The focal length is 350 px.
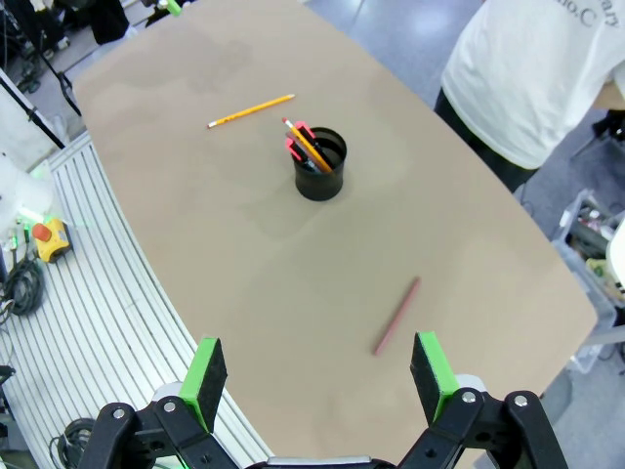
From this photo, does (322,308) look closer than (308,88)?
Yes

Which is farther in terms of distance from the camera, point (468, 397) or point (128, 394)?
point (128, 394)

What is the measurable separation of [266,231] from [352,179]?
172 millimetres

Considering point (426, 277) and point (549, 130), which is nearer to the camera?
point (426, 277)

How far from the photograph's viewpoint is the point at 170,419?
3.60 inches

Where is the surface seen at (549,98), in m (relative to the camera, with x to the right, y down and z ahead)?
(0.459, -0.281, 0.539)

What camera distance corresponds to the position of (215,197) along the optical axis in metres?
0.600

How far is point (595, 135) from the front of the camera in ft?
5.760

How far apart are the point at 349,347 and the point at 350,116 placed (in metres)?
0.418

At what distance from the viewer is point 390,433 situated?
0.480 m

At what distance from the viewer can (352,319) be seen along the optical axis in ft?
1.755

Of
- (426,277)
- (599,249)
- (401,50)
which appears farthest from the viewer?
(401,50)

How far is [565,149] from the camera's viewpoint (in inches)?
67.72

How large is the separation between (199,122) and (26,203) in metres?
0.493

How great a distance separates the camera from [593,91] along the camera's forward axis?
1.565 ft

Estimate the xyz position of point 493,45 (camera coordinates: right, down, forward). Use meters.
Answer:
(0.361, -0.395, 0.566)

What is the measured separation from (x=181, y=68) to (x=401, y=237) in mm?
602

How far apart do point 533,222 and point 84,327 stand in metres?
0.958

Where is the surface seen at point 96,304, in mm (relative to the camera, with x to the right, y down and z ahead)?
(-484, 137, 683)

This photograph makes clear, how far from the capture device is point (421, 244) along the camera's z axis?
56.8 centimetres

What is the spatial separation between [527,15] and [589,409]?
6.012 feet

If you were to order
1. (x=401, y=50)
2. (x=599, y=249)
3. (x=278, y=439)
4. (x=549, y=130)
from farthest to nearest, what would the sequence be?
(x=401, y=50) → (x=599, y=249) → (x=549, y=130) → (x=278, y=439)

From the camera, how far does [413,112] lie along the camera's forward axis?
0.646 metres
